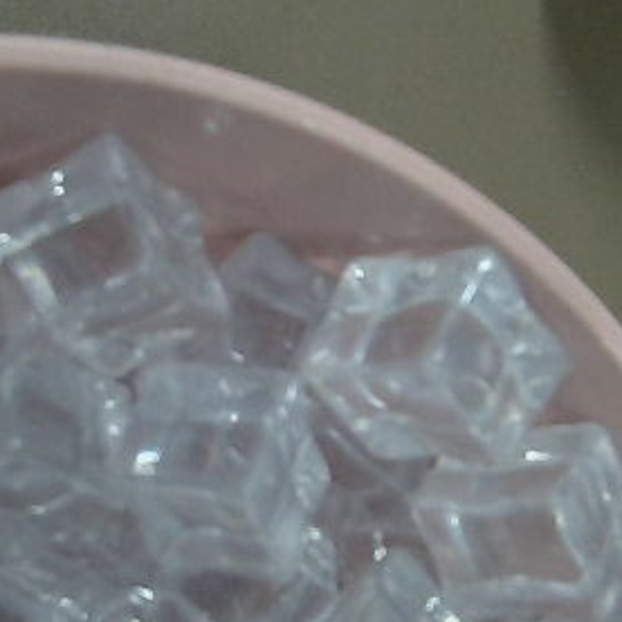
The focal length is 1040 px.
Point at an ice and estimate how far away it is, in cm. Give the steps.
Location: (430, 358)
Edge pixels: (302, 353), (564, 353)
Size in the image = 564 - 302 = 262 px
Physical size ≈ 3.3 cm
Distance = focal length × physical size / size in the image = 1040 × 3.3 / 262 = 13.1 cm
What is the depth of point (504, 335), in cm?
13.1
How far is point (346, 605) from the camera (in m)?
0.152
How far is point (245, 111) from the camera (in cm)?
11.3
